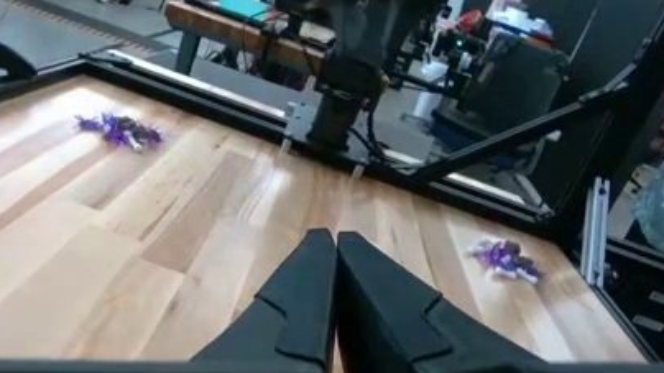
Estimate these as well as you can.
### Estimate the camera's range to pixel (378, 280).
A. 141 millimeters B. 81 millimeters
B

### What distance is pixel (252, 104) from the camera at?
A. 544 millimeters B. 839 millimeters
B

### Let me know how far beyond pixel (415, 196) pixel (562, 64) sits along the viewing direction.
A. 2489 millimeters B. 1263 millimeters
A

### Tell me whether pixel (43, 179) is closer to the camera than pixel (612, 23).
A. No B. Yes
B

